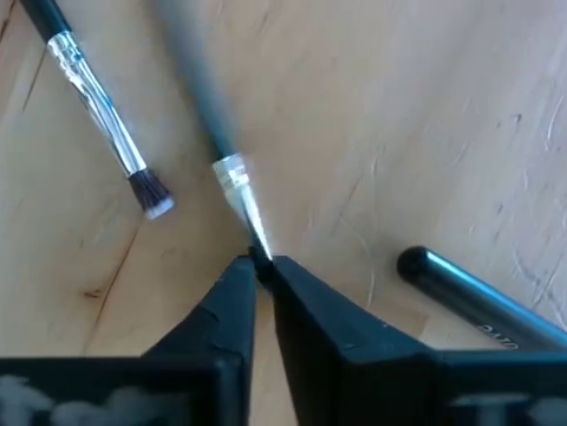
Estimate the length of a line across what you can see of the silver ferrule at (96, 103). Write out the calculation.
Real size ~ 3.9 cm
Opposite edges: (56, 34), (136, 171)
Size in the image = sqrt((136 - 56)**2 + (171 - 34)**2) = 159 px
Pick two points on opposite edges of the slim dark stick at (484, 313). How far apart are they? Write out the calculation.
Real size ~ 1.0 cm
Opposite edges: (477, 325), (497, 291)
Size in the image = sqrt((497 - 477)**2 + (325 - 291)**2) = 39 px
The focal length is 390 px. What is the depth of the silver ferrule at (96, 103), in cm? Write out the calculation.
Depth = focal length * real size / size in the image = 390 * 3.9 / 159 = 9.6 cm
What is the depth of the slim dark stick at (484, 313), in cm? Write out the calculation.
Depth = focal length * real size / size in the image = 390 * 1.0 / 39 = 10.0 cm
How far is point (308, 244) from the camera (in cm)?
10.4
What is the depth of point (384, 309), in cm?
10.7
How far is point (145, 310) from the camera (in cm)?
10.6
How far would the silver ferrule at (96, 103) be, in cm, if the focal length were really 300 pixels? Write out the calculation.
Depth = focal length * real size / size in the image = 300 * 3.9 / 159 = 7.4 cm
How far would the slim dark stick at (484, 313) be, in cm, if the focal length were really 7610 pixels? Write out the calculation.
Depth = focal length * real size / size in the image = 7610 * 1.0 / 39 = 195.1 cm
